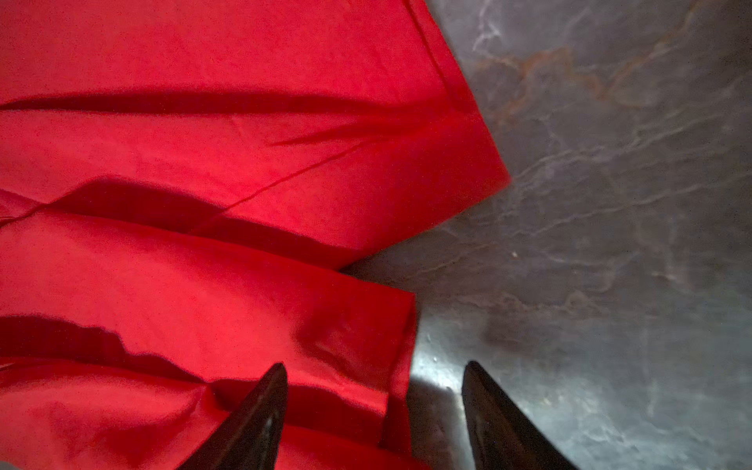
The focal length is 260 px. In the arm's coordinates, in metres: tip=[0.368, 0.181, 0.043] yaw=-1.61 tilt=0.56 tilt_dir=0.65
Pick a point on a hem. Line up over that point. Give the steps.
Hem: at (407, 325)
Where the gripper would land: (387, 352)
Offset right in the image ≈ 0.008 m
Offset up in the image ≈ 0.011 m
Image right, in the arm's axes = (cos(yaw), sin(yaw)) = (cos(-1.61), sin(-1.61)) = (-0.039, -0.999)
Image up, in the arm's axes = (-sin(yaw), cos(yaw)) = (0.999, -0.039)
Move = offset right * image right + offset up * image up = 0.008 * (-0.039, -0.999) + 0.011 * (0.999, -0.039) = (0.011, -0.008) m
New position = tip + move = (0.368, 0.181) + (0.011, -0.008) = (0.379, 0.173) m
Distance to move = sqrt(0.011^2 + (-0.008)^2) = 0.014 m
Lined up to begin with (within 0.02 m)? 0.014 < 0.02, so yes
